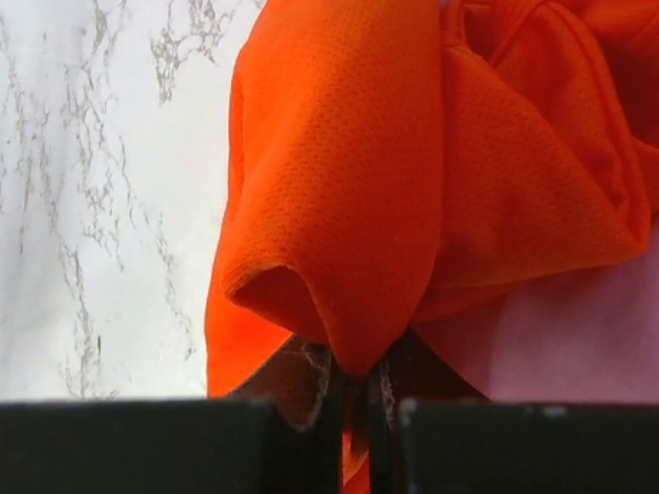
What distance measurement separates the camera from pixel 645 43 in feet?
0.48

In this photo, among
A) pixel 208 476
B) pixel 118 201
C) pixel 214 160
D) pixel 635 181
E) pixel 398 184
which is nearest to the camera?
pixel 208 476

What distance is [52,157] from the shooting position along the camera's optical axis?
458mm

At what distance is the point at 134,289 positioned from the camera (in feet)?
1.33

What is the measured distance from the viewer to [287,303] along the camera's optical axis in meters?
0.10

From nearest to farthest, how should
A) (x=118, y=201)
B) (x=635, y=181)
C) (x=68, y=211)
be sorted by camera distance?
(x=635, y=181)
(x=118, y=201)
(x=68, y=211)

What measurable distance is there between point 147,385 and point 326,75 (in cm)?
34.6

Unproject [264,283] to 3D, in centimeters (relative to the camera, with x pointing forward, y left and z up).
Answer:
(10.0, 1.1, -0.6)

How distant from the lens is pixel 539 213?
4.73 inches

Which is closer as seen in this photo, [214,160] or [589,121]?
[589,121]

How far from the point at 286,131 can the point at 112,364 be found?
0.37 meters

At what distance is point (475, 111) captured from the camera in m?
0.12

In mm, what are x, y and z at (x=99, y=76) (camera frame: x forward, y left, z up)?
(426, 173, 128)

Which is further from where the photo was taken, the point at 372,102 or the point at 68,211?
the point at 68,211

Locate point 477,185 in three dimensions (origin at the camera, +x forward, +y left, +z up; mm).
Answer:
(118, -32, 13)

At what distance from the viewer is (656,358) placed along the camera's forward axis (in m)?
0.14

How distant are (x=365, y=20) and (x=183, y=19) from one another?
0.31m

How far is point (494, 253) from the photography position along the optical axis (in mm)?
125

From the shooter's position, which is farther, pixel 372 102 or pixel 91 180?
pixel 91 180

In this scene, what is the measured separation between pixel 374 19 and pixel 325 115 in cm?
2.7

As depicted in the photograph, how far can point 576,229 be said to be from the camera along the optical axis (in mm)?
123

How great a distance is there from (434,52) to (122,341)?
0.36 m

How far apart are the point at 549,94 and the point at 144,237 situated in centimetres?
31.7
